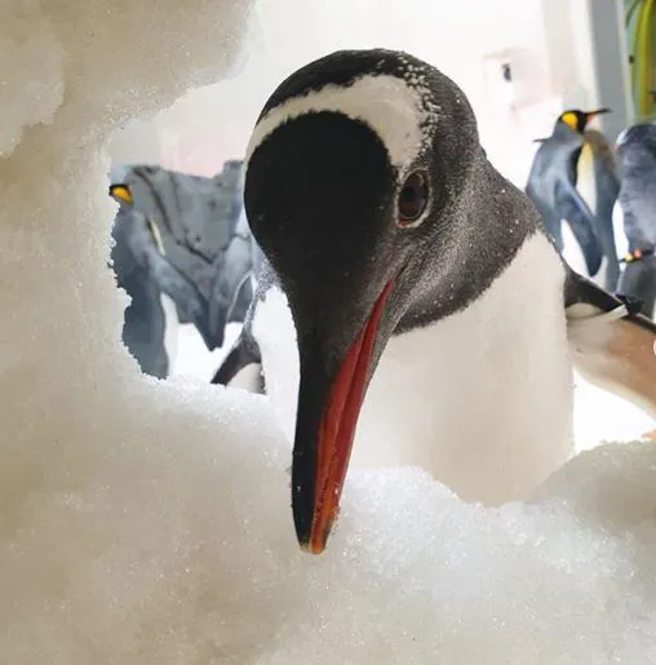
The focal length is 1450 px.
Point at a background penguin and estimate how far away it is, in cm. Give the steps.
Location: (146, 287)
Edge pixels: (123, 186), (164, 377)
Apparent size = sqrt((164 - 123)^2 + (377 - 186)^2) = 195 px
True size: about 65.0 cm
Depth = focal length * true size / apparent size = 1450 * 65.0 / 195 = 483.3 cm
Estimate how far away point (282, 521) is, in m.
1.94
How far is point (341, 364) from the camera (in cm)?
197.9
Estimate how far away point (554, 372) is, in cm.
261.9
